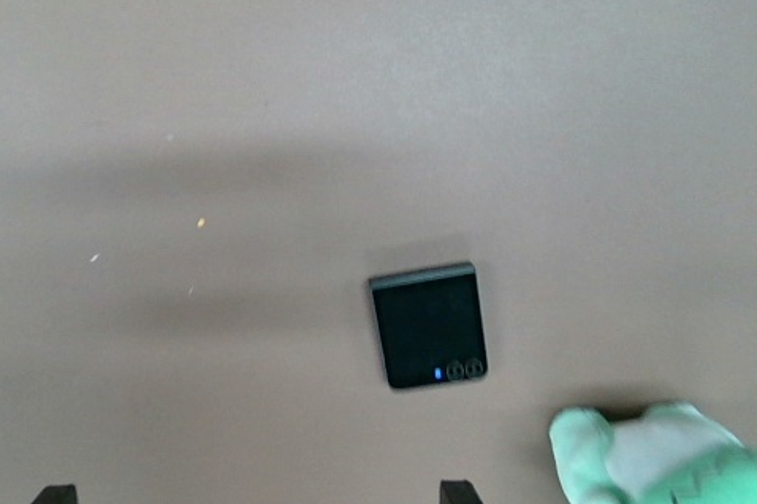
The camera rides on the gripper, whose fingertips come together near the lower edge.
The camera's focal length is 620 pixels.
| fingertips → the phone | 278 millimeters |
